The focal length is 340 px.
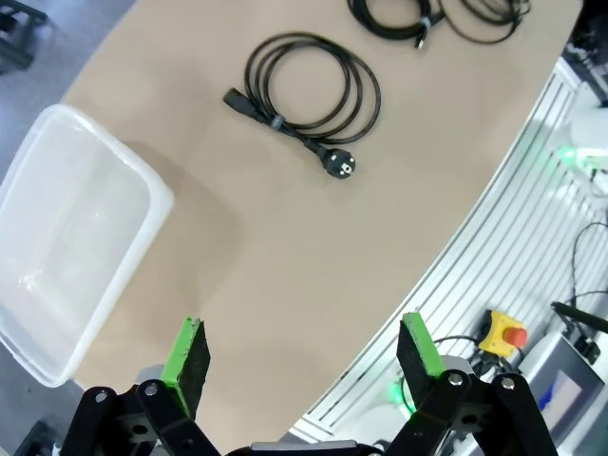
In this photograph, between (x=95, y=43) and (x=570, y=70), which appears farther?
(x=95, y=43)

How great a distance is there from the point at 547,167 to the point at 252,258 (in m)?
0.644

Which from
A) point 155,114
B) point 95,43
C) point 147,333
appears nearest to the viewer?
point 155,114

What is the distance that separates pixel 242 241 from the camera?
0.449 meters

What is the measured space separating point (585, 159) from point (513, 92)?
33.0 cm

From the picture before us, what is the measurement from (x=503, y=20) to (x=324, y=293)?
0.533 meters

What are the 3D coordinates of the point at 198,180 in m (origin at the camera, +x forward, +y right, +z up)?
(0.439, -0.139, 0.073)

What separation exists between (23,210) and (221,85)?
32.8 centimetres

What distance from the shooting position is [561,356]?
1.939 ft

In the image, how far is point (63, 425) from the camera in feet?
4.590

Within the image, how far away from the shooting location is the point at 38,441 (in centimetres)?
131.4

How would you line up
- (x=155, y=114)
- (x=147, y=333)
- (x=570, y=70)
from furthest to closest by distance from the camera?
(x=570, y=70), (x=147, y=333), (x=155, y=114)

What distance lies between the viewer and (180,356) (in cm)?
11.1

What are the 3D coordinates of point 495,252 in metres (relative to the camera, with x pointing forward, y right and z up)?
(0.620, 0.388, -0.035)

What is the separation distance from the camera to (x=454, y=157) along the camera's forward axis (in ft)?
1.477

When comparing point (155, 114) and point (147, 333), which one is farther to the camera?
point (147, 333)

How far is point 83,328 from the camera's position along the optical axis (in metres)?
0.445

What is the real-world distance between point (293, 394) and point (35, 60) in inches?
74.96

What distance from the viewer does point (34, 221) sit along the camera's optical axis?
1.303 feet

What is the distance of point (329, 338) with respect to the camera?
1.539 ft

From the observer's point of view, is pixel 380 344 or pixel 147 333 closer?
pixel 147 333

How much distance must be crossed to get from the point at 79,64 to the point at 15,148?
53.8cm

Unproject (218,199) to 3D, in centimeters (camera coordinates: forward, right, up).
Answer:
(44.2, -11.0, 4.6)
